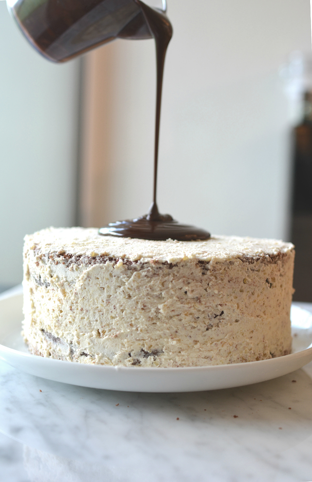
Question: Give me the depth of the cake @ (155, 299).
Answer: ~48.7 cm

Question: What's your best estimate of how long the cake @ (155, 299) is?
Answer: ~21.0 cm

